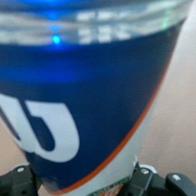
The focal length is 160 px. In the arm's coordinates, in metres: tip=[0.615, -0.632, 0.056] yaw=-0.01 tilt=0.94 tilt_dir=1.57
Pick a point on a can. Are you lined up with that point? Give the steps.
Can: pixel (87, 102)
Where the gripper would land, going straight down: (87, 159)
Gap right in the image ≈ 0.010 m
Gap up in the image ≈ -0.042 m, ignoring height (the point only appears above the landing spot because of the viewpoint)
Image right, in the arm's axes = (cos(yaw), sin(yaw)) = (cos(-0.01), sin(-0.01)) = (1.000, -0.010)
Image up, in the arm's axes = (-sin(yaw), cos(yaw)) = (0.010, 1.000)
Move = gap right × image right + gap up × image up = 0.010 × (1.000, -0.010) + (-0.042) × (0.010, 1.000) = (0.010, -0.042) m
Target = tip + move = (0.615, -0.632) + (0.010, -0.042) = (0.625, -0.674) m
Distance to move = √(0.010² + (-0.042)²) = 0.043 m
Lined up (within 0.02 m)? 0.043 ≥ 0.02, so no
